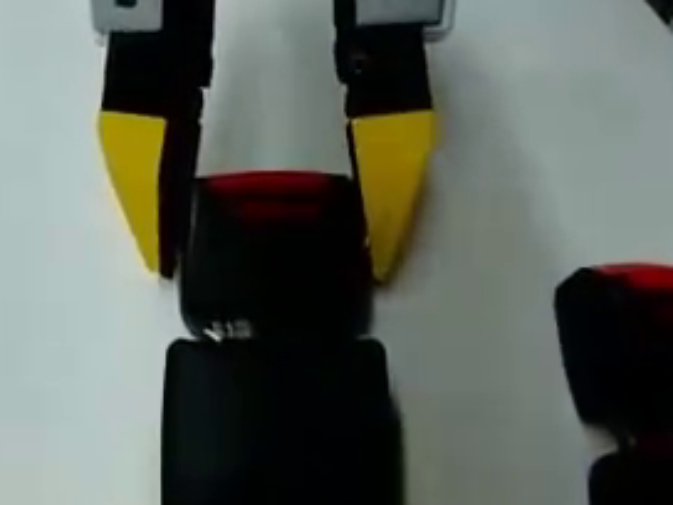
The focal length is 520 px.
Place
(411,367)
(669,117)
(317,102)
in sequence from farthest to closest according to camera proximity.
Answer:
(669,117) → (317,102) → (411,367)

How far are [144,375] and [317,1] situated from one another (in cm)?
18.6

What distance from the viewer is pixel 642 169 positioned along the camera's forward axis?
19.5cm

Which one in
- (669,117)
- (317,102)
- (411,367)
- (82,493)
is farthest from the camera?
(669,117)

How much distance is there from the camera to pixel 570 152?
19.5 cm

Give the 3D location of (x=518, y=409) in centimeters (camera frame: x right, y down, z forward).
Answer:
(5.4, 4.5, 14.2)

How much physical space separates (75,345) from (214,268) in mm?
53

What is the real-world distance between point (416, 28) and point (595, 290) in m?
0.08

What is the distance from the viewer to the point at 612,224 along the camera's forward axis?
0.18 meters

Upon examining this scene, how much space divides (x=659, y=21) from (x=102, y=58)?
0.32 metres

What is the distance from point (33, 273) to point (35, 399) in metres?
0.04

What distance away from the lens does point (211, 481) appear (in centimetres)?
9.4

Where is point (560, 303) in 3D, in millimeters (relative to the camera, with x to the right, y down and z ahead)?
(68, 15, 149)

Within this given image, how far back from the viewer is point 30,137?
17.8 cm

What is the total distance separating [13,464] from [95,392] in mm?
34

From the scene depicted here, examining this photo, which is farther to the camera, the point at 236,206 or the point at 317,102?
the point at 317,102

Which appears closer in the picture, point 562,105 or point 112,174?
point 112,174

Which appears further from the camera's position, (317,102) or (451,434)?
(317,102)

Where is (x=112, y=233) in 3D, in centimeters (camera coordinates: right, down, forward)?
(-7.2, -0.6, 15.9)

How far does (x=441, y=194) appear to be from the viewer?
0.582ft

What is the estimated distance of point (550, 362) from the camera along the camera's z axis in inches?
5.90

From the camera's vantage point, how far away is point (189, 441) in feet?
0.33

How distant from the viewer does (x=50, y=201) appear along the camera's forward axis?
164 millimetres
